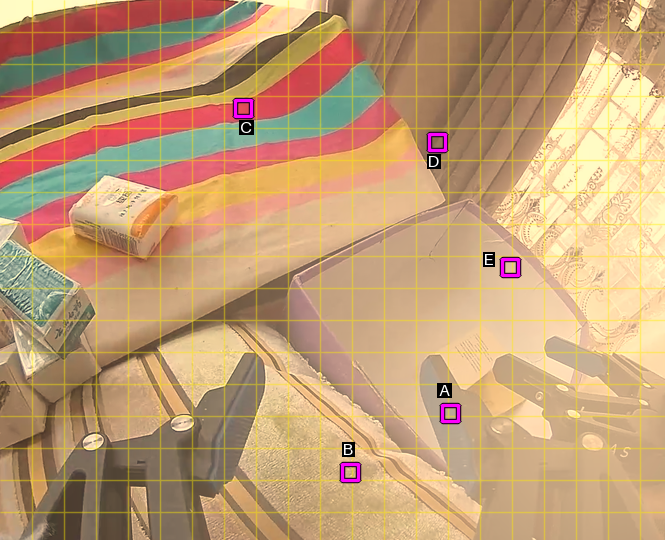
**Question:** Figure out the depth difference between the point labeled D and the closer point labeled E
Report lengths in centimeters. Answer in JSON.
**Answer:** {"answer_cm": 58.8}

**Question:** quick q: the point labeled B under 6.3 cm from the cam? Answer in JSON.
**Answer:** {"answer": false}

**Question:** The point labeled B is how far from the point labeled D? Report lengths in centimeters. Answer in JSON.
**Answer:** {"answer_cm": 105.8}

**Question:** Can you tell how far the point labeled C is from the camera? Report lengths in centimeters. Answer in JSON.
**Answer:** {"answer_cm": 40.9}

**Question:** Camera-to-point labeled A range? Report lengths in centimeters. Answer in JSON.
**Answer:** {"answer_cm": 8.1}

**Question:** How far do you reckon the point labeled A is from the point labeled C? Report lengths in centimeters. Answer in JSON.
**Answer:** {"answer_cm": 45.1}

